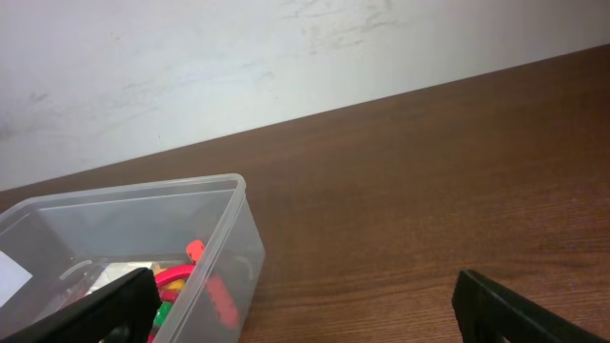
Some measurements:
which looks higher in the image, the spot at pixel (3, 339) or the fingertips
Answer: the fingertips
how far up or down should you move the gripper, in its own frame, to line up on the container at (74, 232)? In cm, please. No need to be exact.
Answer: 16 down
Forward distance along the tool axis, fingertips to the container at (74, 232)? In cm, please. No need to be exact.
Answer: 25
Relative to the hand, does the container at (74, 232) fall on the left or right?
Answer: left
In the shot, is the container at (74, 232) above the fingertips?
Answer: yes
